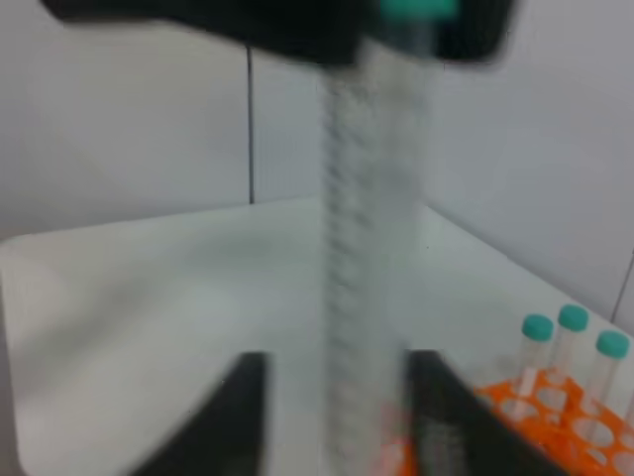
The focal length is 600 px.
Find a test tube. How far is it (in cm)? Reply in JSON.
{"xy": [612, 344], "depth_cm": 43.6}
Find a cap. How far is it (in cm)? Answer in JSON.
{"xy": [538, 326], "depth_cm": 44.5}
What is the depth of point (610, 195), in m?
0.699
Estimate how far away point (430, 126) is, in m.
0.929
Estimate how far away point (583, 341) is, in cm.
64.2
